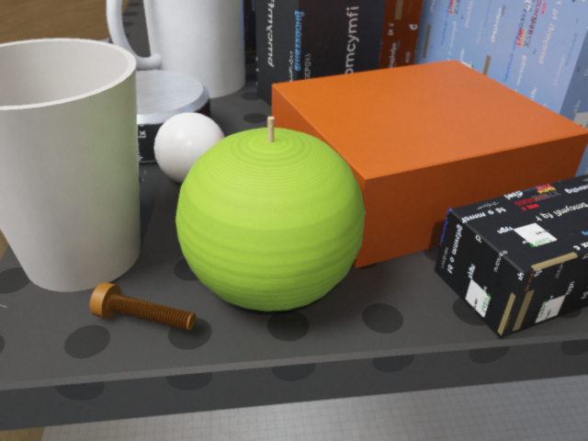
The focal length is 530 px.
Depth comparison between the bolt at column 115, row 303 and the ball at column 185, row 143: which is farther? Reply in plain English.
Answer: Between the ball at column 185, row 143 and the bolt at column 115, row 303, the one that lies farther from the camera is the ball.
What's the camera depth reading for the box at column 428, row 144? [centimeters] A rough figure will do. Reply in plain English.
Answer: Relative to the camera, the box at column 428, row 144 sits at a depth of 26 cm.
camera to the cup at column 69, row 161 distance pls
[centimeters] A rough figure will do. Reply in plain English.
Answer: From the viewpoint of this photo, the cup at column 69, row 161 is 21 cm away.
